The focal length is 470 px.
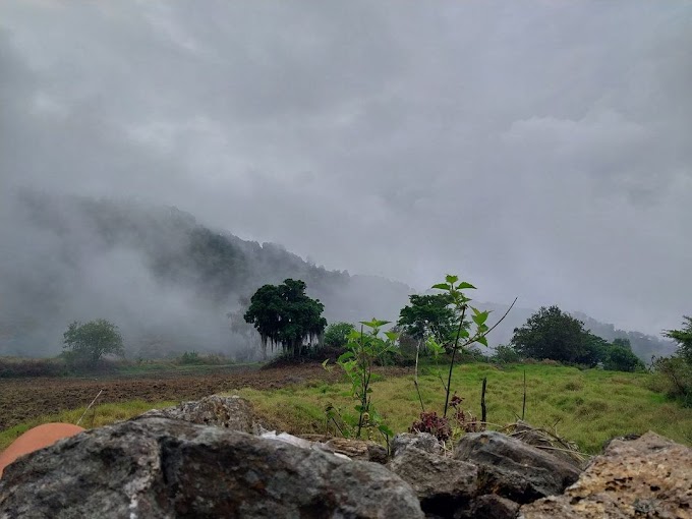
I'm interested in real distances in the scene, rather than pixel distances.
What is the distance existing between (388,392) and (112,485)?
69.2 ft

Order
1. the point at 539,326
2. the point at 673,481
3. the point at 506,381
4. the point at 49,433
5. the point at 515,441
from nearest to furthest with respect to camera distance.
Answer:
the point at 673,481
the point at 49,433
the point at 515,441
the point at 506,381
the point at 539,326

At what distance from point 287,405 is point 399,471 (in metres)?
14.8

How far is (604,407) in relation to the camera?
18.0m

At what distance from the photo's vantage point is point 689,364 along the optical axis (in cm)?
2139

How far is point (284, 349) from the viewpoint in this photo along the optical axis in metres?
53.3

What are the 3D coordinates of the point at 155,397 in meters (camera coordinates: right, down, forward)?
(-9.32, 6.74, 22.83)

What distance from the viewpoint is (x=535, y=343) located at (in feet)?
201

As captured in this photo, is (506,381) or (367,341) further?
(506,381)

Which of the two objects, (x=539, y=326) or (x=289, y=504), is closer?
(x=289, y=504)

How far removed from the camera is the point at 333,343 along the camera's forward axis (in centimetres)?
6153

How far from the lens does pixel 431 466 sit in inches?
110

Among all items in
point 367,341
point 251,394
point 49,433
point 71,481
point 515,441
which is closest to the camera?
point 71,481

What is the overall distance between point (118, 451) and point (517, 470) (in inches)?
97.7

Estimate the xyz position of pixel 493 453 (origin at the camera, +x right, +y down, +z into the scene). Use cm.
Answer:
(105, 138, 332)

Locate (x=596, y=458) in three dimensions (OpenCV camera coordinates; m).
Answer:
(1.52, 1.20, 2.83)

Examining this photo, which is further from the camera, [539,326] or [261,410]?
[539,326]

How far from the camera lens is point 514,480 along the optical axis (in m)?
2.96

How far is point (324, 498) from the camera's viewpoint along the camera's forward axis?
185cm

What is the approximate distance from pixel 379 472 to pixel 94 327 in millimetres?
82572

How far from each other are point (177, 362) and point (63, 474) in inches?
2971

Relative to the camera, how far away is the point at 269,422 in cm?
1155

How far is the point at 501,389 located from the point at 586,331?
51021 mm
